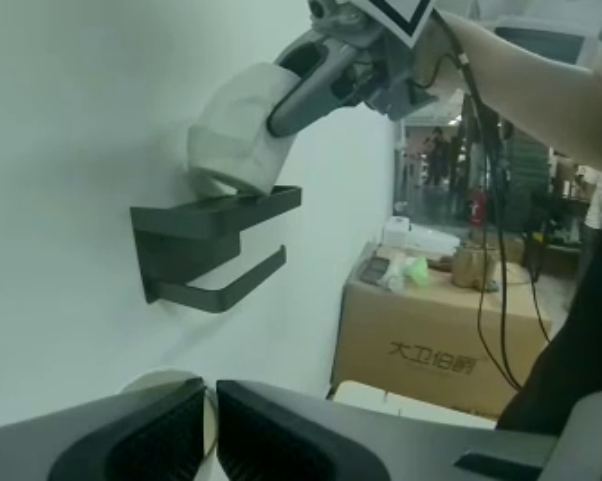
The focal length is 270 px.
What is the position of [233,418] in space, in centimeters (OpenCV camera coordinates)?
(-2.0, 6.4, 8.4)

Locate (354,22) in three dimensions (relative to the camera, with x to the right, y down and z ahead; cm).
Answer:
(5.6, -17.8, 20.4)

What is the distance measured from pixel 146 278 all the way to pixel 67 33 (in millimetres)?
231

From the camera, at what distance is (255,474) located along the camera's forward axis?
0.258ft

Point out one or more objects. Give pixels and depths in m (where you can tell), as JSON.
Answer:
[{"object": "bar", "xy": [237, 278]}, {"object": "new roll", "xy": [237, 139], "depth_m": 0.232}, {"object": "old tube", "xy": [209, 426]}, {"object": "holder", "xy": [209, 247], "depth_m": 0.318}]

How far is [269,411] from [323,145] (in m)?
0.739

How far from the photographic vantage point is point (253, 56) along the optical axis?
1.245ft

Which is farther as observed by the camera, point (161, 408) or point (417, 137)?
point (417, 137)

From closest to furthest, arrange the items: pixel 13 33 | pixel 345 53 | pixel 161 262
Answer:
pixel 13 33 → pixel 345 53 → pixel 161 262

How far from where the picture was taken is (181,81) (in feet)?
0.827

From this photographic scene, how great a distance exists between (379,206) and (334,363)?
4.454 ft

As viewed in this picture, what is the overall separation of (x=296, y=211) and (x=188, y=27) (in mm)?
400

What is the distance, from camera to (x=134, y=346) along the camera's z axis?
0.732 ft

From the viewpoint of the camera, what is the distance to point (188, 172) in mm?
277

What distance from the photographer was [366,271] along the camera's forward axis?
1290 millimetres

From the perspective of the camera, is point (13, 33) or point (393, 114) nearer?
point (13, 33)

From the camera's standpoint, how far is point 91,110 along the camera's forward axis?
0.163 metres

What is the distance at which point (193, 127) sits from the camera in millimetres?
235
